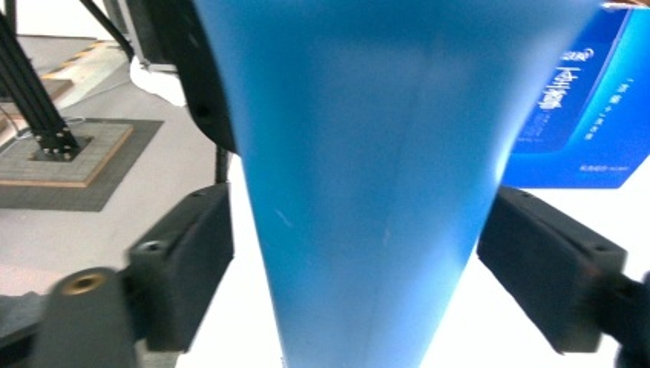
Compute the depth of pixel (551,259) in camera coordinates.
about 8.1 cm
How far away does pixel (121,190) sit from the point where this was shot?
about 120.0 cm
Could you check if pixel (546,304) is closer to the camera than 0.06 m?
no
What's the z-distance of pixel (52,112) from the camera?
about 124.2 cm
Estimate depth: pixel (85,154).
about 131.5 cm
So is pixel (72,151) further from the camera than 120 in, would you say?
no
